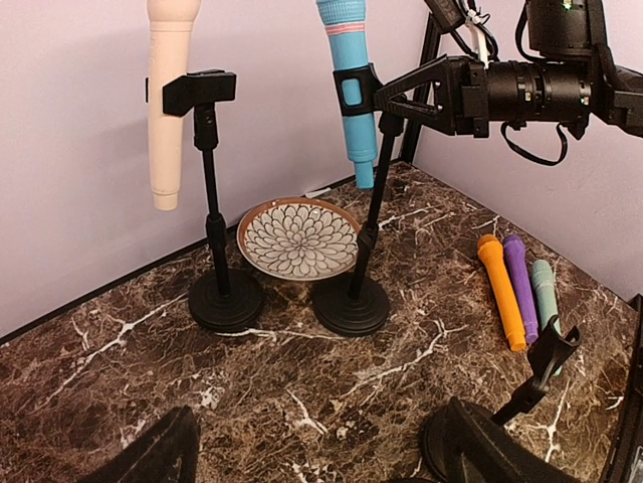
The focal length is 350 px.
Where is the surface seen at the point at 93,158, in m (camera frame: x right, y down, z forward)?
(-0.290, -0.112, 0.383)

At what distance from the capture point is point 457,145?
81.5 cm

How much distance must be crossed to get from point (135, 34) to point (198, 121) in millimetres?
181

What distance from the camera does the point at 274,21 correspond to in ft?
1.484

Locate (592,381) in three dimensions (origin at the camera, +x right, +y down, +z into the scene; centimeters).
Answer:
(44.3, 22.0, 39.0)

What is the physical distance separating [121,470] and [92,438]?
372mm

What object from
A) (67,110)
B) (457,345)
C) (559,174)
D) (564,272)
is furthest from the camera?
(559,174)

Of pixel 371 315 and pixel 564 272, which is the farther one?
pixel 564 272

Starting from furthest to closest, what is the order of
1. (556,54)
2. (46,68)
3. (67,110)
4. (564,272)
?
(564,272) → (67,110) → (46,68) → (556,54)

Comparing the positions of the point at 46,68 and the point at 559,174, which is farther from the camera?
the point at 559,174

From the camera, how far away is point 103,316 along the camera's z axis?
0.432 meters

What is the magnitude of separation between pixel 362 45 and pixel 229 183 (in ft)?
1.187

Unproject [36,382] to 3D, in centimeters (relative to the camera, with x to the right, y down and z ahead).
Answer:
(-37.1, 18.7, 33.2)

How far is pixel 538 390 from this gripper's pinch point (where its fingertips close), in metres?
0.240

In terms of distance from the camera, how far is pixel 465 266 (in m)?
0.581

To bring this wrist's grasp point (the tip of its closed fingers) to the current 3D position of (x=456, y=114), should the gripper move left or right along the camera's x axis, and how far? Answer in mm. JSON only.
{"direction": "right", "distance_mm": 117}

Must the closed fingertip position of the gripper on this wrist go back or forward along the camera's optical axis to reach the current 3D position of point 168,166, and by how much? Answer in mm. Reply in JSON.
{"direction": "forward", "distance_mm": 198}

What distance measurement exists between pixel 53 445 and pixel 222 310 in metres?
0.293

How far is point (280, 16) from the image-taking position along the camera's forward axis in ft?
1.489

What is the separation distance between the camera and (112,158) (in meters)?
0.403

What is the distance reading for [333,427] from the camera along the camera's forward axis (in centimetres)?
35.4

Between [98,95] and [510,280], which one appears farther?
[510,280]

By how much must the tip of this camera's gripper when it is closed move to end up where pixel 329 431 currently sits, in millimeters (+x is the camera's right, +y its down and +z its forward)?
(16, 158, 257)

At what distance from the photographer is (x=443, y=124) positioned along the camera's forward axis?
0.880ft

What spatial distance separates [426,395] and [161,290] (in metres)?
0.402

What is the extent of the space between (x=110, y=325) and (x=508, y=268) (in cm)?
66.0

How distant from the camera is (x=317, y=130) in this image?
2.144 feet
